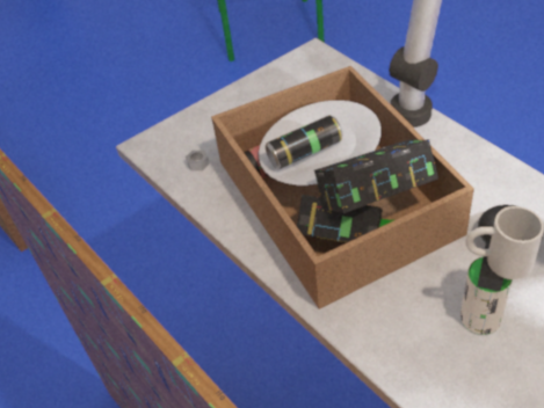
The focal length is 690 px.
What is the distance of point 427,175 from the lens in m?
1.138

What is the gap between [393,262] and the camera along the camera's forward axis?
113.3 centimetres

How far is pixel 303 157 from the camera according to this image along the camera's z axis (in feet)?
3.979

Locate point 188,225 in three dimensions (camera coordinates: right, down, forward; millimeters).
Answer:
(-265, 68, 2276)

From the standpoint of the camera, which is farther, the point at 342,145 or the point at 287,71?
the point at 287,71

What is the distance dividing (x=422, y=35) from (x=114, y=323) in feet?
2.426

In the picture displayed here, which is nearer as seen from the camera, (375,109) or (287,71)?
(375,109)

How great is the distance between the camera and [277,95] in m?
1.312

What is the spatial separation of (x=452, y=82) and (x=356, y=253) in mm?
1781

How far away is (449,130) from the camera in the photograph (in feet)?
4.521

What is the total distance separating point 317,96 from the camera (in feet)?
4.459

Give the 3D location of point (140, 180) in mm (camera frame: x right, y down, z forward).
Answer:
(-445, -83, 2439)

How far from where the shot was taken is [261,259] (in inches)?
47.32

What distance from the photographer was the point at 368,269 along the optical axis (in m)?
1.110

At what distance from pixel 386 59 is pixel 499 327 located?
6.273ft

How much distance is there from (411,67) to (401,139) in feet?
0.503
